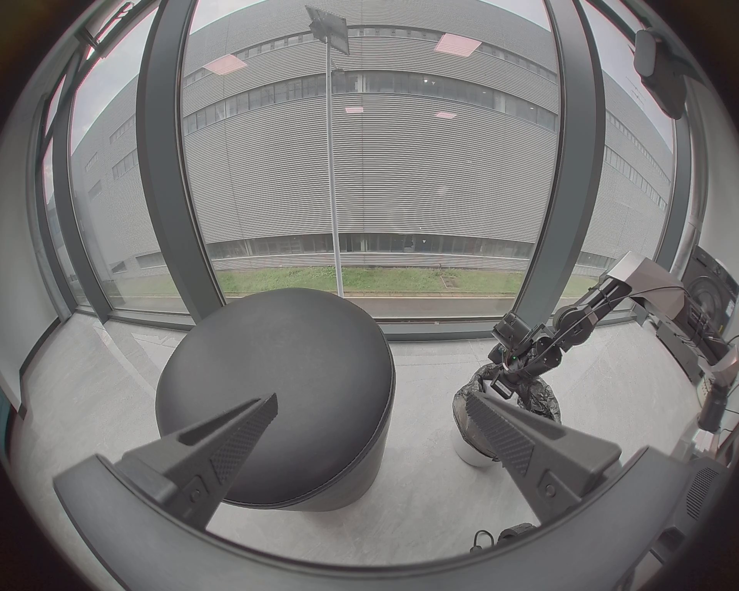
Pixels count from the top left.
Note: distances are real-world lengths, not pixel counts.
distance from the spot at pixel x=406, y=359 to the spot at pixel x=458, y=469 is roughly 0.407 m
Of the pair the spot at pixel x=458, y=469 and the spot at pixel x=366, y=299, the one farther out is the spot at pixel x=366, y=299.
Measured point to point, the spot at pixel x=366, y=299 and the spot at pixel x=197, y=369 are 0.649 m apart.
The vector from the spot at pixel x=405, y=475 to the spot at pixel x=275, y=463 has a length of 0.447 m.
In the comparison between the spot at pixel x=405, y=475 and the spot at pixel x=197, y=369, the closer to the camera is the spot at pixel x=197, y=369.
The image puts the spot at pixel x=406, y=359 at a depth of 0.719 m.
